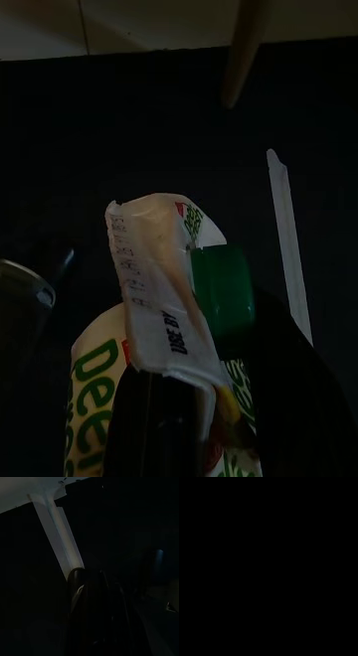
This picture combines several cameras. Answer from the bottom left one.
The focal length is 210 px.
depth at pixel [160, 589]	23.5 in
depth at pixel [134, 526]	26.9 in
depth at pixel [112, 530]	26.6 in
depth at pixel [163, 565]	28.6 in
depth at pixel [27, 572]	25.9 in
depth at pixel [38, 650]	28.6 in
